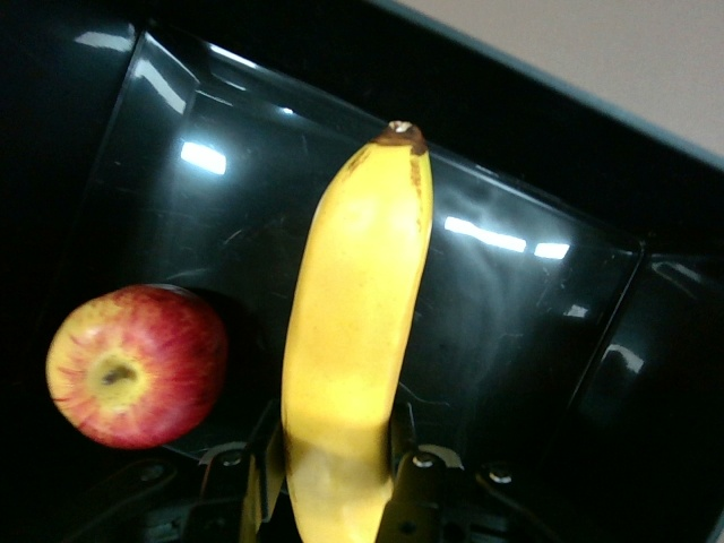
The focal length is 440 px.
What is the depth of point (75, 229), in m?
0.235
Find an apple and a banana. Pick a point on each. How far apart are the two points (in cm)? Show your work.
Apple: pixel (137, 361), depth: about 17.9 cm
Banana: pixel (365, 251), depth: about 12.9 cm
Gap in the image plane: about 10.3 cm
Depth gap = 17.9 - 12.9 = 5.0 cm
Total distance = sqrt(gap in the image plane^2 + depth gap^2) = sqrt(10.3^2 + 5.0^2) = 11.4 cm
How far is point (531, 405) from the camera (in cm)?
25.7
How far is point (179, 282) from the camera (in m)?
0.241
